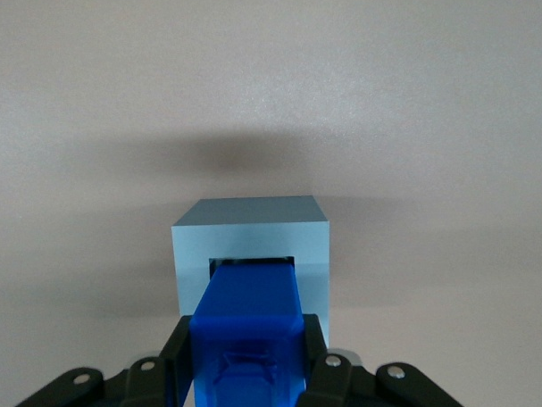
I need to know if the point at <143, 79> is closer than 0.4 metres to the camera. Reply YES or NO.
YES.
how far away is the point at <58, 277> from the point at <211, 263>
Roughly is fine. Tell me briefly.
About 0.17 metres, straight-line.
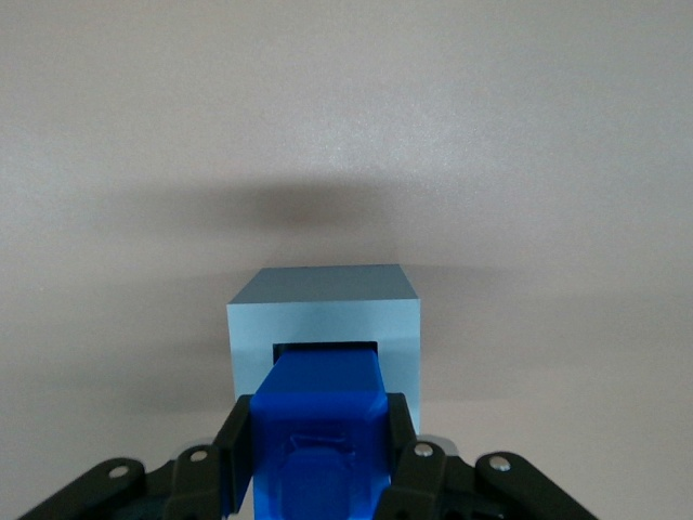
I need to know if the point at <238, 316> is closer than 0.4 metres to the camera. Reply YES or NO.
YES.
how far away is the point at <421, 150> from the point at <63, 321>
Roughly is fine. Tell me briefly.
About 0.26 metres, straight-line.
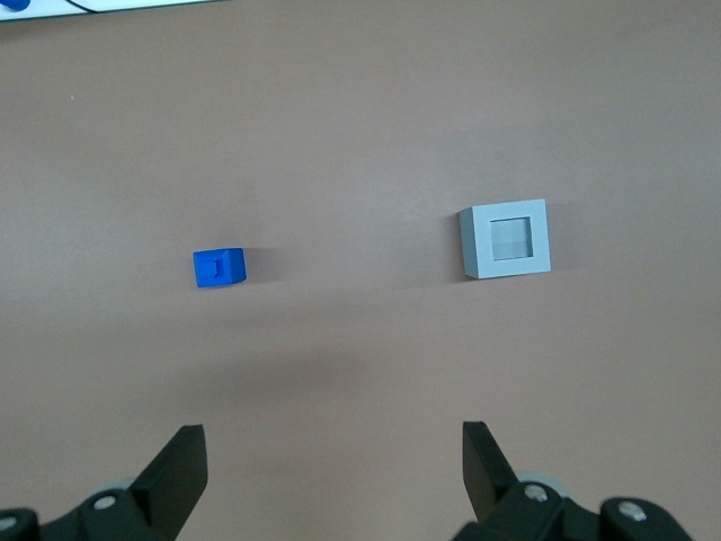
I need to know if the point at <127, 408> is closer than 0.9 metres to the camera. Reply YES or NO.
YES.
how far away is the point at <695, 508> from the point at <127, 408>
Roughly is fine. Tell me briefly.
About 0.84 metres, straight-line.
